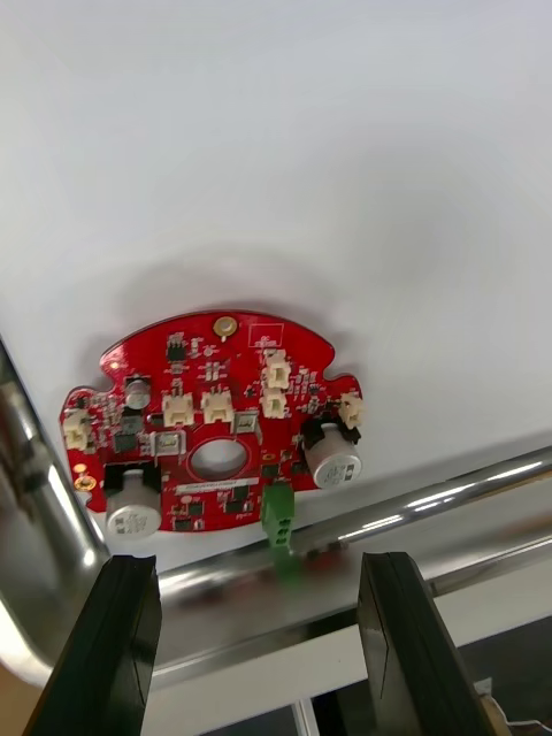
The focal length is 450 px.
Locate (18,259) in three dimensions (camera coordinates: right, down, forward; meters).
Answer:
(-0.065, -0.026, 0.118)

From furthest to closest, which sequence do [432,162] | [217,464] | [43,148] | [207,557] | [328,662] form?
[328,662] → [207,557] → [217,464] → [432,162] → [43,148]

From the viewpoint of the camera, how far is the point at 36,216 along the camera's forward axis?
11.5 centimetres

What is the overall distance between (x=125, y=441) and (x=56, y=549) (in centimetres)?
4.7

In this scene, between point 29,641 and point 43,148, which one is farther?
point 29,641

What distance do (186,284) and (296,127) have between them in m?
0.052

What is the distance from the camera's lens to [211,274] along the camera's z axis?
0.130 metres

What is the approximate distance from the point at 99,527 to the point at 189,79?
140 millimetres

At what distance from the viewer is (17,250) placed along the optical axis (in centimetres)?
11.7

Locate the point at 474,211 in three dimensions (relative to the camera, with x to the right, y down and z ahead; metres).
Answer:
(0.065, -0.045, 0.139)

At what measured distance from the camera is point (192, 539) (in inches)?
6.59

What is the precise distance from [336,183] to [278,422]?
7.3cm

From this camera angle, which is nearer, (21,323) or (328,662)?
(21,323)

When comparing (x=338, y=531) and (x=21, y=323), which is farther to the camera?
(x=338, y=531)

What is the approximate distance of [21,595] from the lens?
132 millimetres

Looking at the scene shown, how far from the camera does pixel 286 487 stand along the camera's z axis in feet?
0.519

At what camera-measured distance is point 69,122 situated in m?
0.109

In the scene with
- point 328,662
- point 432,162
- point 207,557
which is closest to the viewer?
point 432,162

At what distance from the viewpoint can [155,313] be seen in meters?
0.131

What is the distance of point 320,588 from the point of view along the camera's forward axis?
16.3cm

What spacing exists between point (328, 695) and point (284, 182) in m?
0.552

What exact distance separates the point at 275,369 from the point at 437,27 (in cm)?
10.0

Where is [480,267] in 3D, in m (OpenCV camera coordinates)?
(0.070, -0.029, 0.147)
